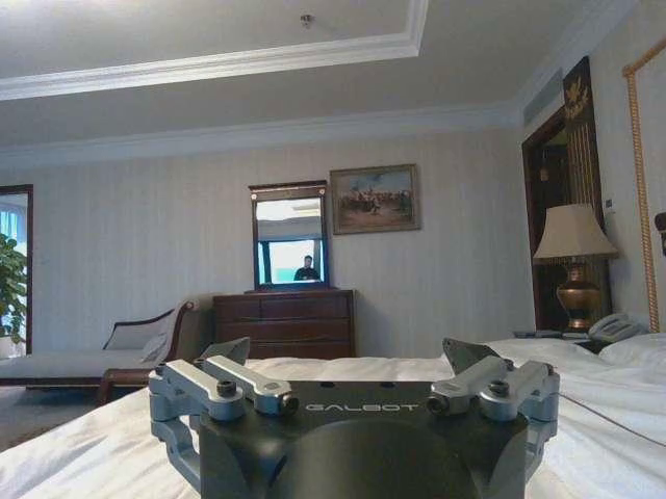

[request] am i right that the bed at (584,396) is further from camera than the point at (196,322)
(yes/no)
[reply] no
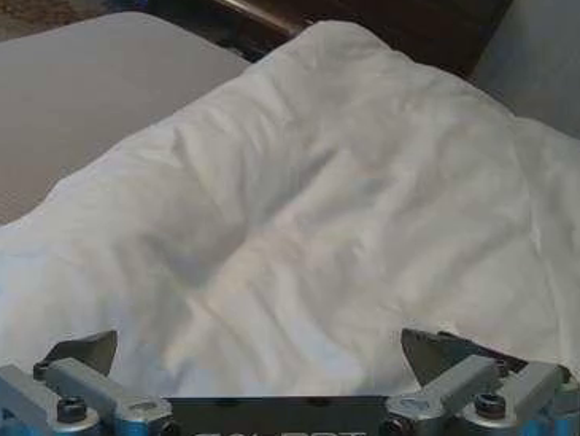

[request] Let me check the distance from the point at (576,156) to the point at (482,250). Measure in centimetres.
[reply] 77 centimetres
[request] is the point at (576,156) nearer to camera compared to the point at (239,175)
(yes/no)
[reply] no
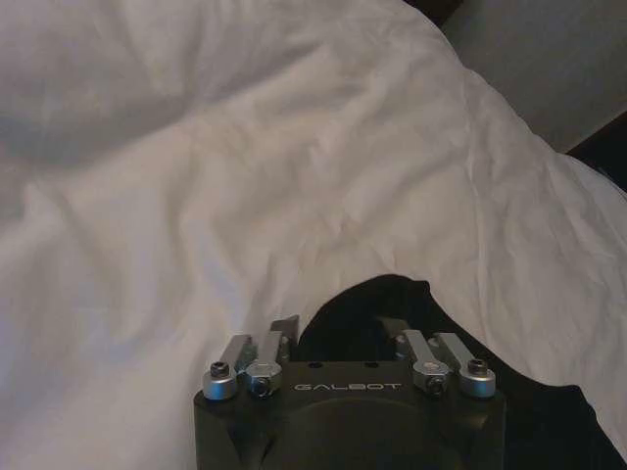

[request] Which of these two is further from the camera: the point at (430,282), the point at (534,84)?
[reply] the point at (534,84)
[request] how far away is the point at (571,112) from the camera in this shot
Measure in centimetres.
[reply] 294 centimetres
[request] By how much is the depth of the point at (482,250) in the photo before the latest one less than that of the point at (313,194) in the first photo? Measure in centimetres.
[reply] 293 centimetres
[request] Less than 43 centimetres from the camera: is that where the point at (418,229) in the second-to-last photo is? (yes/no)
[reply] no
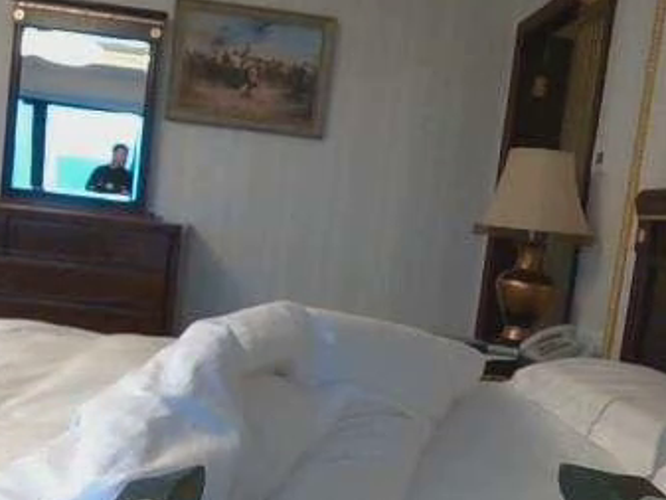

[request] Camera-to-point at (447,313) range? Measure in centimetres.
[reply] 401 centimetres
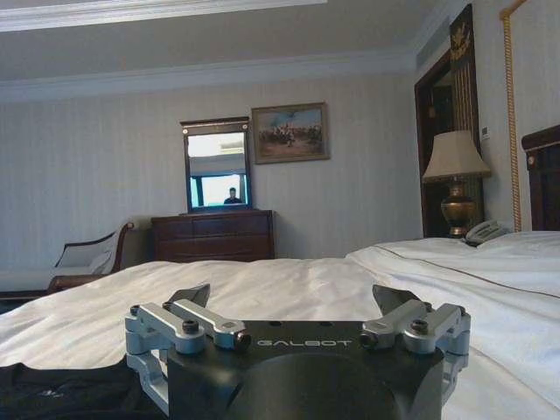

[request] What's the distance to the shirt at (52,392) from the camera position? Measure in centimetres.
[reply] 46 centimetres
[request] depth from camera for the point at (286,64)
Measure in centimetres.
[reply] 356 centimetres
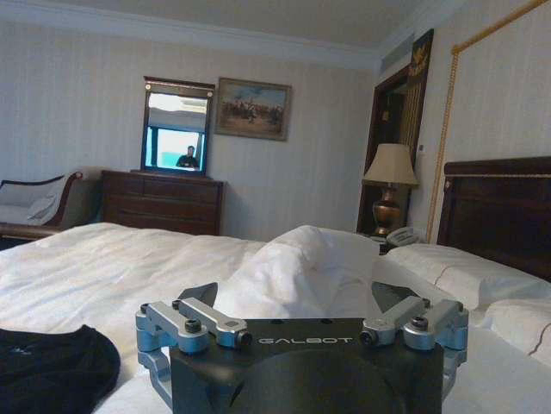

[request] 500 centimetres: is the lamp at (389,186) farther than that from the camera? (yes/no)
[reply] no
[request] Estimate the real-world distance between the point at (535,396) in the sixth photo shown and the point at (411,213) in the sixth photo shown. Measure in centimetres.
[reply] 200 centimetres
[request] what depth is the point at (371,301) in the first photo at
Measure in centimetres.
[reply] 358 centimetres
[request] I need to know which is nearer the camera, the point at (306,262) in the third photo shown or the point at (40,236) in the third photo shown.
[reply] the point at (40,236) in the third photo shown
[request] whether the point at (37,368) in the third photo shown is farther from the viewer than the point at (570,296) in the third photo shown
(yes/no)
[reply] no
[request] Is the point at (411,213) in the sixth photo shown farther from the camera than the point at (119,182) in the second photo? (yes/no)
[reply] yes
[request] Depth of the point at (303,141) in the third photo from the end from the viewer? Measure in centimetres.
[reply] 391 centimetres
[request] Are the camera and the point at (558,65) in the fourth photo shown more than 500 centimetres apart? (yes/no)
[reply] no
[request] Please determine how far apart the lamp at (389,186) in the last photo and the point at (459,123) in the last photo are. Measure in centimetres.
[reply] 63 centimetres
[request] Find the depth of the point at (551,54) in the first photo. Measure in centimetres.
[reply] 276 centimetres
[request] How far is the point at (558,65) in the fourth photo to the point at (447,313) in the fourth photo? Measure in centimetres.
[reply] 131 centimetres
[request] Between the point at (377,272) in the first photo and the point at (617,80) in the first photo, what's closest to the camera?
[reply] the point at (617,80) in the first photo
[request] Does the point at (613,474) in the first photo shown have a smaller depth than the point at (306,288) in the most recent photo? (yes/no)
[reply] no
